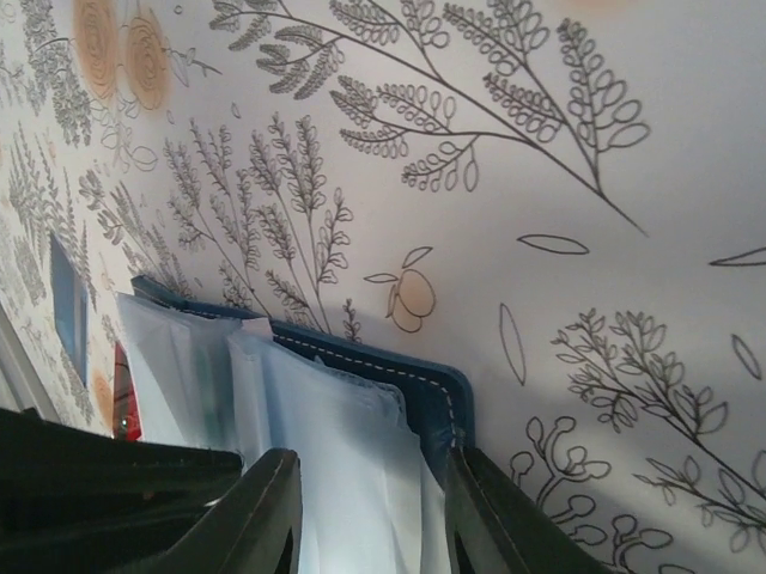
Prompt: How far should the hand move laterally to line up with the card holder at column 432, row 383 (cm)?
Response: right 1.0

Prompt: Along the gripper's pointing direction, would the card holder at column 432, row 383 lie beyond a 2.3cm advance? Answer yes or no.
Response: No.

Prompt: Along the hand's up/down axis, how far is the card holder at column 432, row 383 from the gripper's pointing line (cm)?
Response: up 1.3

